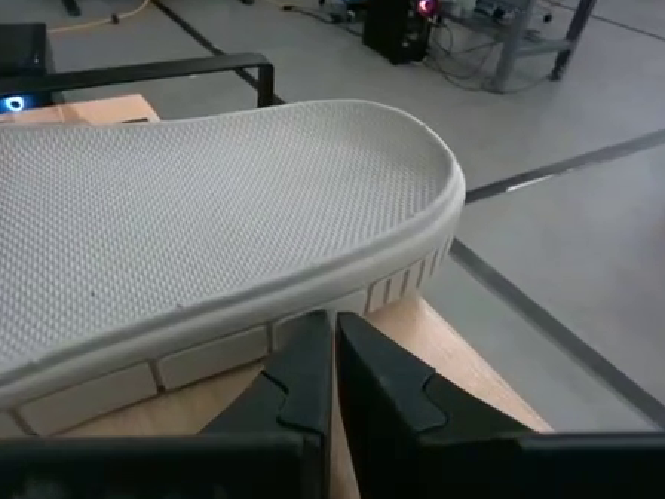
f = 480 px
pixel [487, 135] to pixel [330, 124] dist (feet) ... 8.5
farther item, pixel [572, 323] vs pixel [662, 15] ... pixel [662, 15]
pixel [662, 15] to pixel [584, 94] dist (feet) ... 5.3
